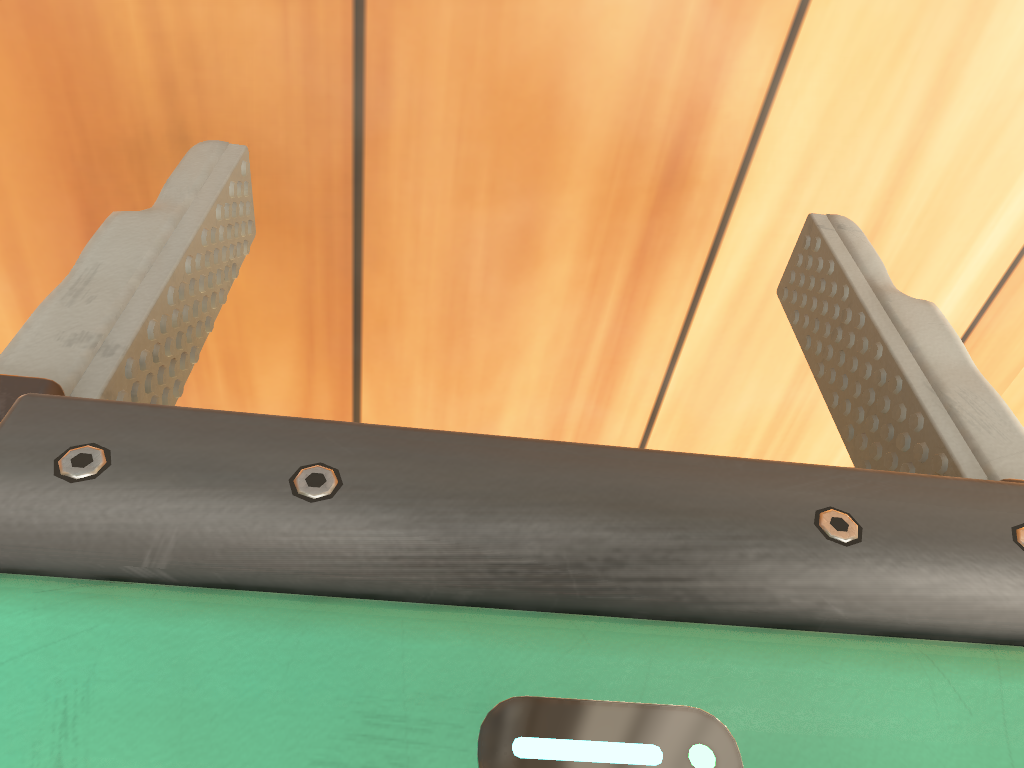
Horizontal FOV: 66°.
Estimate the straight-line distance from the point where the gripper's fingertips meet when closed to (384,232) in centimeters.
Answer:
4.2

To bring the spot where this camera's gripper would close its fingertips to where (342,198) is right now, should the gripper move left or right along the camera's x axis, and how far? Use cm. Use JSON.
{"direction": "left", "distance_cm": 4.2}

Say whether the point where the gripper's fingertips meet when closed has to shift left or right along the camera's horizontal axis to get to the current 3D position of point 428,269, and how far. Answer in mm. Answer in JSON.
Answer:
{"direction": "left", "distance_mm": 24}

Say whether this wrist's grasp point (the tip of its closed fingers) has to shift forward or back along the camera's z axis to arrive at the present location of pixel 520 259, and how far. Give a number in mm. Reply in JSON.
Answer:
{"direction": "forward", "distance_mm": 35}

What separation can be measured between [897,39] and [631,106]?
5.9 cm

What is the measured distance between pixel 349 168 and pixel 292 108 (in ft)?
0.057

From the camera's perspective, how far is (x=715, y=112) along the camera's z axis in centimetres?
17.7

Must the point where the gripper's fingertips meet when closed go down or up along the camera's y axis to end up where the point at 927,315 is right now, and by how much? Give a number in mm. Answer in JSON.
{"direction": "down", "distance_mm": 21}

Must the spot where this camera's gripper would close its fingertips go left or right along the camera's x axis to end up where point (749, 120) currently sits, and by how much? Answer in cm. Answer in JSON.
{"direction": "right", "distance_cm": 5.0}

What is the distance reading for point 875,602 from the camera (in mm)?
71

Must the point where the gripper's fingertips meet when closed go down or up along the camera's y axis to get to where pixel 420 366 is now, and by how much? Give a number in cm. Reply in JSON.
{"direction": "down", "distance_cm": 2.8}

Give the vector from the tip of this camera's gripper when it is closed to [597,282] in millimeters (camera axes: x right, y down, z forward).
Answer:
(19, 7, 44)

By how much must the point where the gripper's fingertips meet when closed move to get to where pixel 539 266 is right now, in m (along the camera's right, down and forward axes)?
(0.003, 0.003, 0.038)

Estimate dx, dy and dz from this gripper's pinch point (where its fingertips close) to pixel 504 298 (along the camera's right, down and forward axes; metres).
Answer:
(-0.006, 0.011, 0.043)

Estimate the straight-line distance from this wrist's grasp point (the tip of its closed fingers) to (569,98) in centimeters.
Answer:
3.1

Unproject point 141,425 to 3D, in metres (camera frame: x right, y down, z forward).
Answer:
(-0.035, 0.004, 0.075)

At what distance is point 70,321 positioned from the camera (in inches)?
4.09

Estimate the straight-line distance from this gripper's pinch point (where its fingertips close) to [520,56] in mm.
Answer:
34

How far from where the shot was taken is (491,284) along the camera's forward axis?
0.201 m
